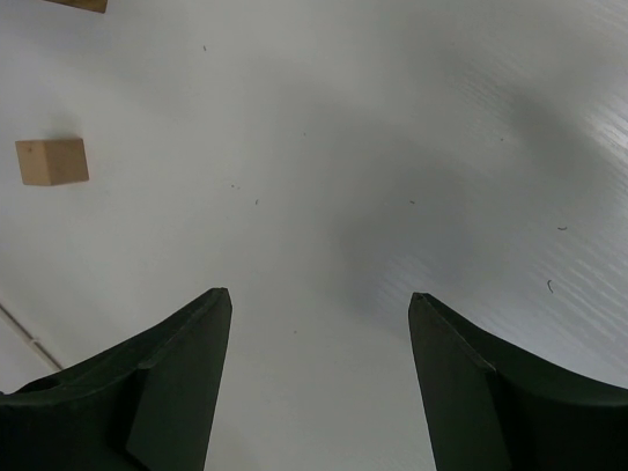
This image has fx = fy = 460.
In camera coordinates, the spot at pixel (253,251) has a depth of 276 millimeters.
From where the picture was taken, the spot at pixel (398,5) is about 206 millimeters away.
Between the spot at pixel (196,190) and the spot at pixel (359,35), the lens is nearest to the spot at pixel (359,35).
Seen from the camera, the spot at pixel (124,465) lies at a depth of 73 millimeters.
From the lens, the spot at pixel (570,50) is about 180 millimeters away.
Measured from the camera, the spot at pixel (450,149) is 211 millimeters away.
